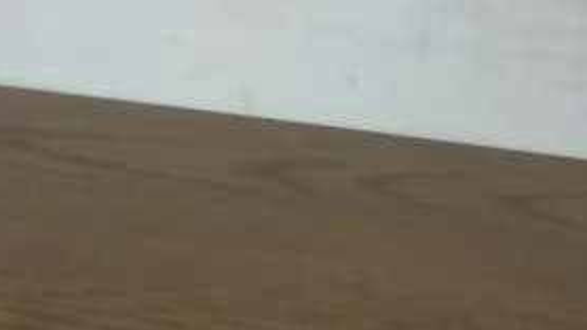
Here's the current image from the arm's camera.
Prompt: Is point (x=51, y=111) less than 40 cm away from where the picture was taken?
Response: No.

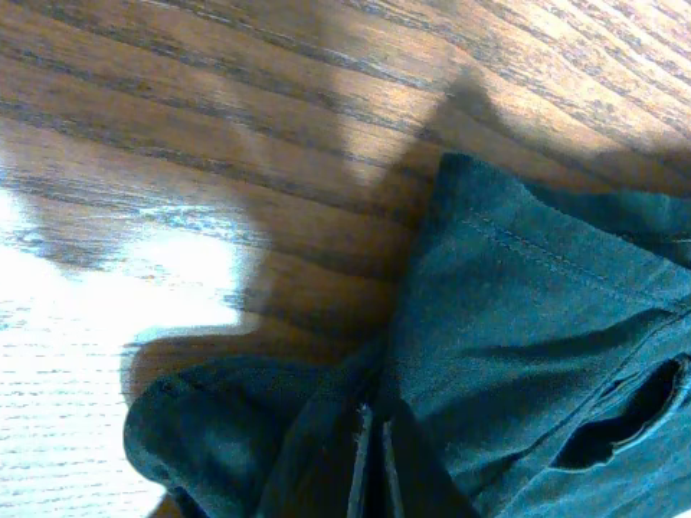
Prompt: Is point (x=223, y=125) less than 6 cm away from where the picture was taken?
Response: No.

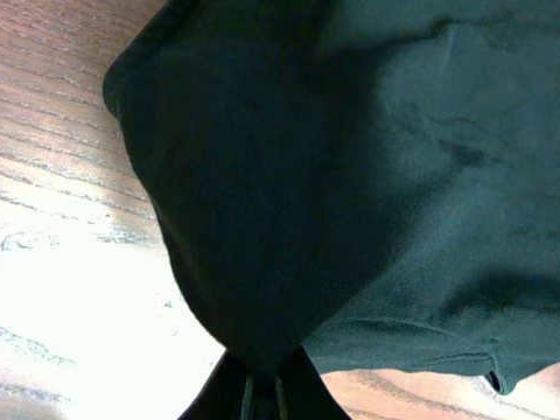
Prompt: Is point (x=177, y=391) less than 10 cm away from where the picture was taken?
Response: No.

